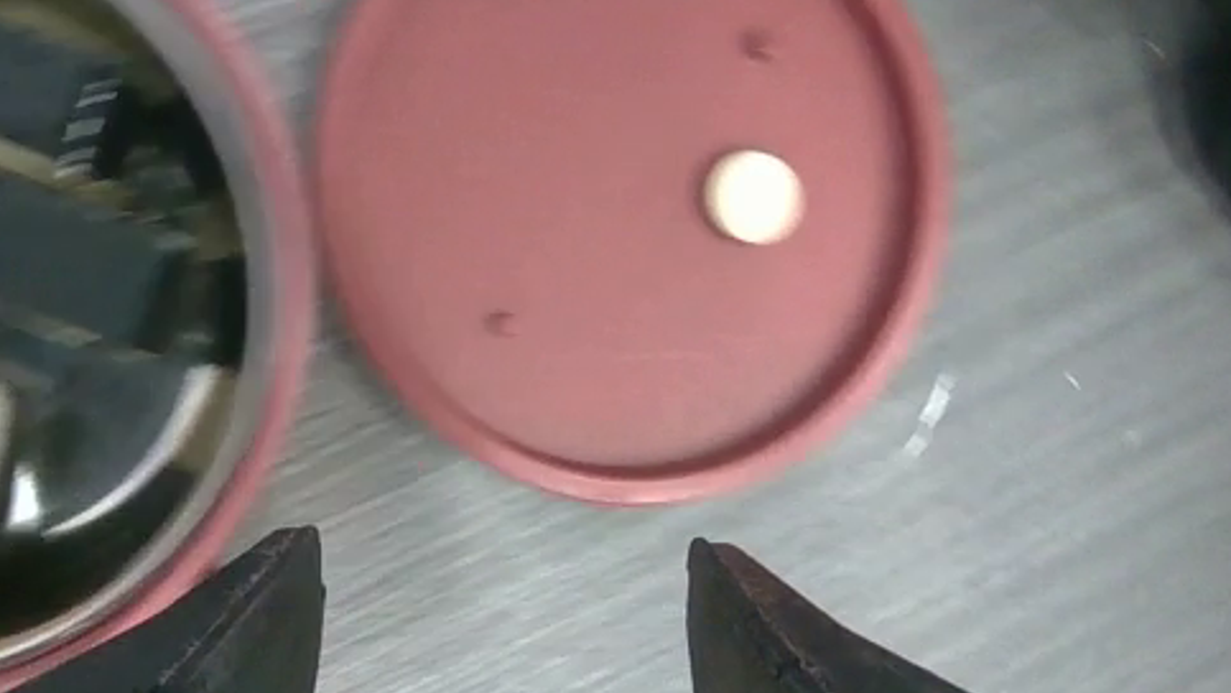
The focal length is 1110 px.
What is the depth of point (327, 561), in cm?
25.2
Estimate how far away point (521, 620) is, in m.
0.262
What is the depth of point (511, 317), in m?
0.252
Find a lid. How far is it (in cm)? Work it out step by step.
Location: (635, 121)
Edges: (317, 174), (946, 174)
Size in pixels = 946 - 317 = 629 px
Real size: about 14.4 cm
Depth = focal length * real size / size in pixels = 1110 * 14.4 / 629 = 25.4 cm
